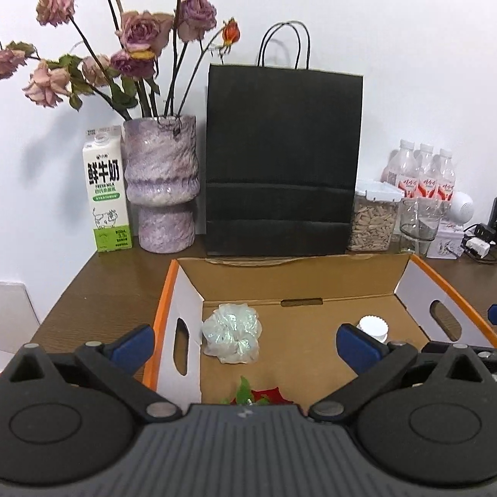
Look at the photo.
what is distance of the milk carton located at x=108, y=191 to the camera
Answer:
roughly 46.2 cm
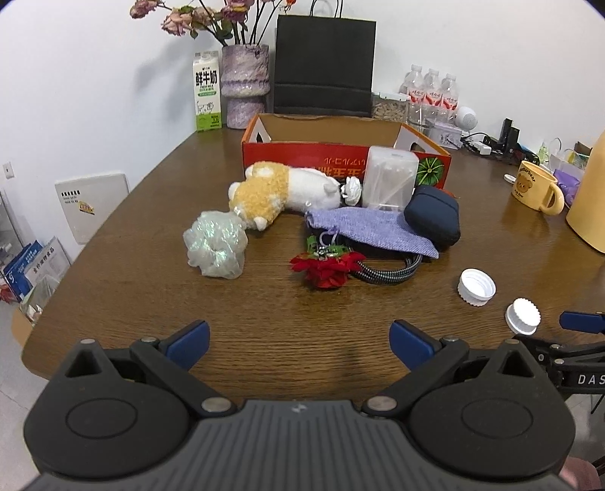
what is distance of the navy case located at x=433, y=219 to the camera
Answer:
roughly 29.2 cm
